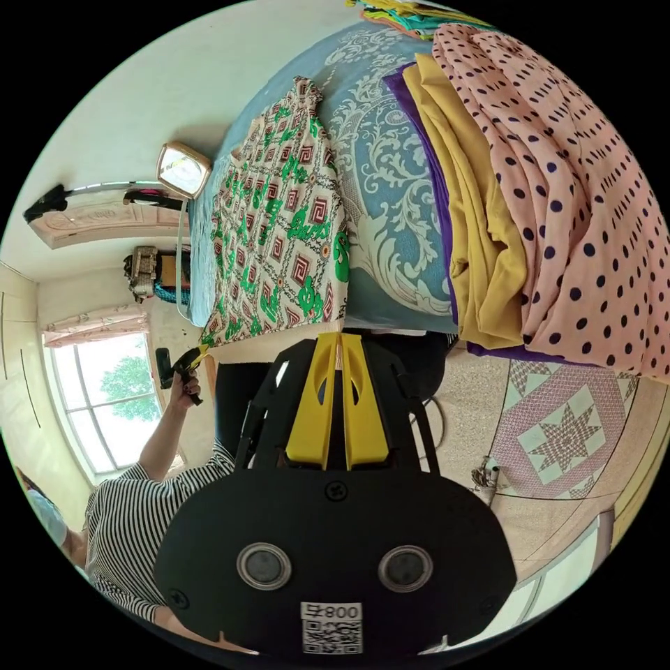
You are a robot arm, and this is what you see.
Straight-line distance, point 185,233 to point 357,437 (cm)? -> Approximately 223.4 centimetres.
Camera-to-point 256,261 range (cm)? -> The camera is 31.3 centimetres from point 256,261.
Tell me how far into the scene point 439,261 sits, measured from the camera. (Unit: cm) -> Depth: 12.8 centimetres.
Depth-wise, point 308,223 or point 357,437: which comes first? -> Closer: point 357,437
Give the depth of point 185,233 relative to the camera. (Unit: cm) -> The camera is 137.0 centimetres from point 185,233.
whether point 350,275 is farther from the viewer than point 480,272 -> yes
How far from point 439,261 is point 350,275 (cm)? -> I'd say 8.6 centimetres.
